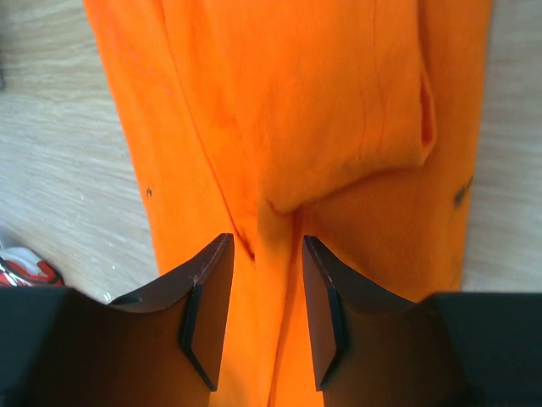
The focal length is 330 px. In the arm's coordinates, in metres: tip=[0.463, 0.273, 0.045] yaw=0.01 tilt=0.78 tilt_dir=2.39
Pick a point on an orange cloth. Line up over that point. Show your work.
Orange cloth: at (283, 120)
Going straight down, the gripper lands at: (277, 236)
Offset right in the image ≈ 0.005 m
Offset up in the image ≈ 0.054 m
Image right, in the arm's axes = (cos(yaw), sin(yaw)) = (cos(0.01), sin(0.01)) = (1.000, 0.010)
Image up, in the arm's axes = (-sin(yaw), cos(yaw)) = (-0.010, 1.000)
Move = offset right · image right + offset up · image up = 0.005 · (1.000, 0.010) + 0.054 · (-0.010, 1.000) = (0.004, 0.054) m
New position = tip + move = (0.463, 0.273) + (0.004, 0.054) = (0.467, 0.327) m
Distance to move = √(0.004² + 0.054²) = 0.054 m
Lined up to begin with (within 0.02 m)? 0.054 ≥ 0.02, so no
